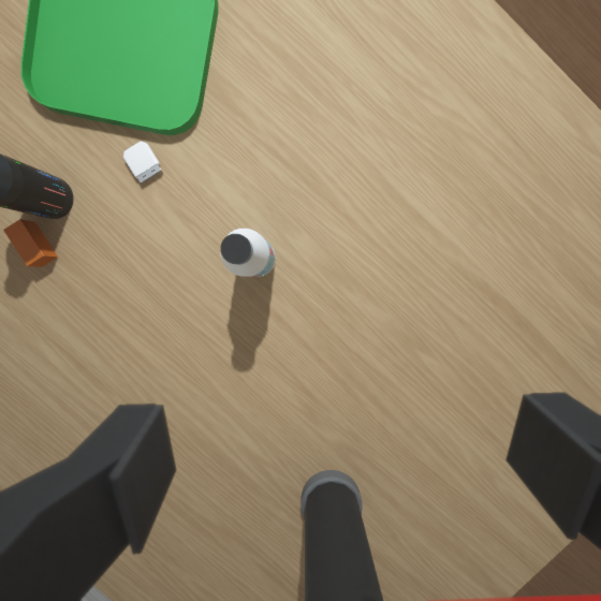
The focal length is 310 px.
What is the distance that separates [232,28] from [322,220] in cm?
28.7

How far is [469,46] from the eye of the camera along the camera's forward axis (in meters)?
0.421

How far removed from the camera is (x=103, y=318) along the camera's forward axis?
0.450 m

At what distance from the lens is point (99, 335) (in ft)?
1.484

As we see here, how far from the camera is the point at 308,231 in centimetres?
44.0

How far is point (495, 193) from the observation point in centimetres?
43.5

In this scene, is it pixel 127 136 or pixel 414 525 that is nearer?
pixel 127 136

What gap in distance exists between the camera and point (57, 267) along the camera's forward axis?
44.5 cm

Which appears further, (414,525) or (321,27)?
(414,525)

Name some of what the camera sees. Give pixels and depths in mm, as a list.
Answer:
- bottle (243, 252): 300 mm
- block (30, 243): 418 mm
- plug (142, 162): 424 mm
- tray (120, 60): 421 mm

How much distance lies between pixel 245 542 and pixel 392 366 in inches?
13.92

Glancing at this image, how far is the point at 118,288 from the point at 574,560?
196.7 centimetres

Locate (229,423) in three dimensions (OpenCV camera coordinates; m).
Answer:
(-0.107, 0.184, 0.461)

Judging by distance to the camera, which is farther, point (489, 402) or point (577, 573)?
point (577, 573)

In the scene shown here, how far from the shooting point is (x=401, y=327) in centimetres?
44.9

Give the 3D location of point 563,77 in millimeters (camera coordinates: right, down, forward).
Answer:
(362, -306, 423)

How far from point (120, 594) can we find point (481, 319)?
69.6cm

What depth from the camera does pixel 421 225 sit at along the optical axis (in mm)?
438
